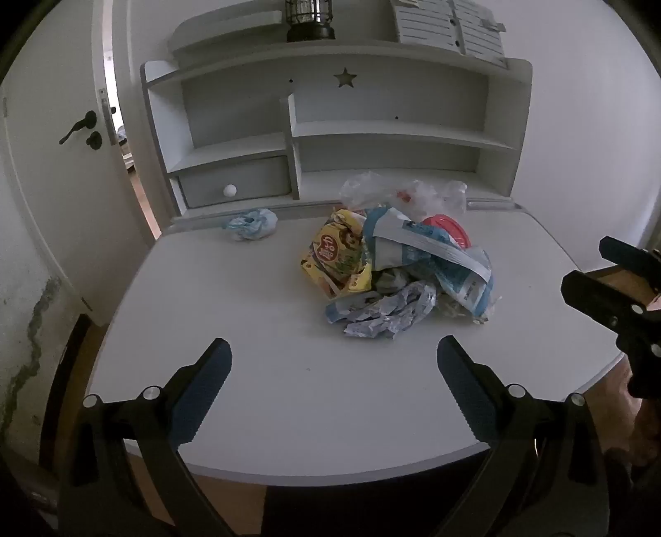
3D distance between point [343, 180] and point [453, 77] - 375 mm
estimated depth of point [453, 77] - 415 mm
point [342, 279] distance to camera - 268 mm
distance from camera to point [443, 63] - 383 mm
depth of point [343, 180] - 514 mm
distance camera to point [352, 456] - 164 mm
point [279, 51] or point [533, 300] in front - Point [533, 300]
